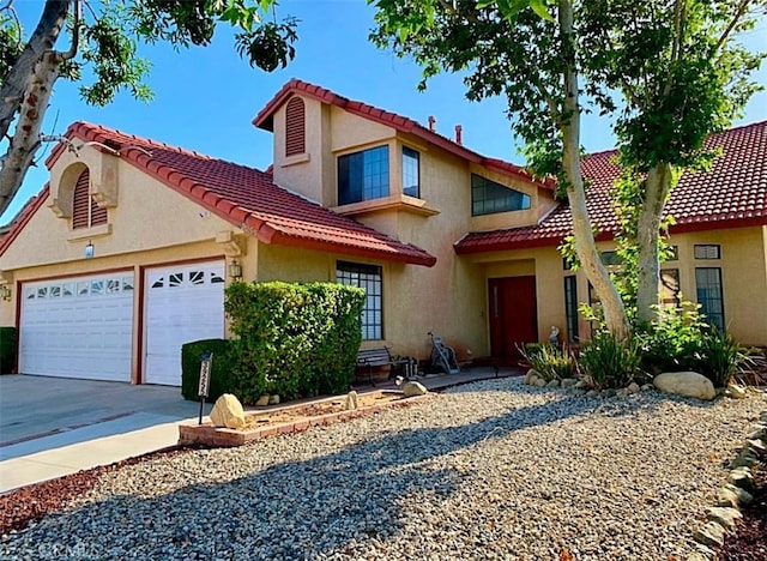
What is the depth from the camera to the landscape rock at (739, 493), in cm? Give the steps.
Opposite edges: (721, 496), (752, 496)
True span across the line of sight ≈ 26.1 cm
Span in the image = 752 - 721 = 31 px
Focal length ≈ 550 px
Depth = focal length * true span / span in the image = 550 * 26.1 / 31 = 463.1 cm
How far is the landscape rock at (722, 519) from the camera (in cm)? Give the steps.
Opposite edges: (707, 509), (735, 524)
True span across the line of sight ≈ 23.6 cm
Span in the image = sqrt((735 - 707)^2 + (524 - 509)^2) = 32 px
Depth = focal length * true span / span in the image = 550 * 23.6 / 32 = 405.6 cm
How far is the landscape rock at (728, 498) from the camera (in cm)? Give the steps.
Opposite edges: (715, 497), (737, 497)
True span across the line of sight ≈ 18.0 cm
Span in the image = 737 - 715 = 22 px
Depth = focal length * true span / span in the image = 550 * 18.0 / 22 = 450.0 cm
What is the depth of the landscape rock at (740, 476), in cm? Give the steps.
Opposite edges: (727, 478), (753, 478)
True span across the line of sight ≈ 23.4 cm
Span in the image = 753 - 727 = 26 px
Depth = focal length * true span / span in the image = 550 * 23.4 / 26 = 495.0 cm
